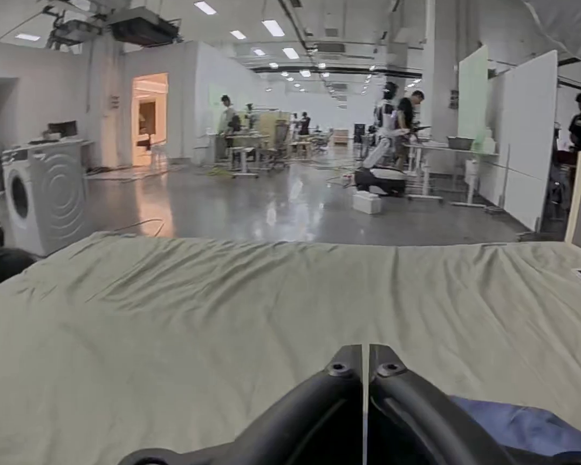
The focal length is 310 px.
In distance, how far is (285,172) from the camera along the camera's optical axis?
19.439ft

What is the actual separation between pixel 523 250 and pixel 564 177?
3527 mm

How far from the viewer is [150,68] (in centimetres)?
638.6

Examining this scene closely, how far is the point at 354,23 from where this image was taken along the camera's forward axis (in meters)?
6.520

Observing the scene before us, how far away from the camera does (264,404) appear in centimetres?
40.8

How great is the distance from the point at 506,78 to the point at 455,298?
3.571 m

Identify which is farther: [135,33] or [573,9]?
[135,33]

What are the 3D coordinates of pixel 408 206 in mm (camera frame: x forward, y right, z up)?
(3461, 1400, 312)

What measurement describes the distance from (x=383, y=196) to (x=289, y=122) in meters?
3.464

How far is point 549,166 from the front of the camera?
194.4 cm

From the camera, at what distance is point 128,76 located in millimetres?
6435

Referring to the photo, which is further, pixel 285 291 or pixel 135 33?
pixel 135 33

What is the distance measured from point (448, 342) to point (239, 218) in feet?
9.352

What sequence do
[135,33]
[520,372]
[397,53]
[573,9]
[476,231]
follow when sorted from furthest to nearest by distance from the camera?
[397,53] → [135,33] → [476,231] → [573,9] → [520,372]

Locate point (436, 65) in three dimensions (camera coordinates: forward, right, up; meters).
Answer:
(4.843, 2.664, 3.252)

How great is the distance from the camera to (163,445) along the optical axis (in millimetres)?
330

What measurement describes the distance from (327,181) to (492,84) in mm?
2965

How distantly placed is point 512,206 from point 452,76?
3513mm

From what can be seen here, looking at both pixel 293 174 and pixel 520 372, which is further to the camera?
pixel 293 174

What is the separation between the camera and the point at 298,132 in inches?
271.82

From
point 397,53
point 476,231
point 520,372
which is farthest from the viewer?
point 397,53

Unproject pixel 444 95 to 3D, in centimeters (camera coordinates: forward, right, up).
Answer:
(493.1, 283.0, 262.7)

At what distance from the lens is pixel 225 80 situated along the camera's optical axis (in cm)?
715.6
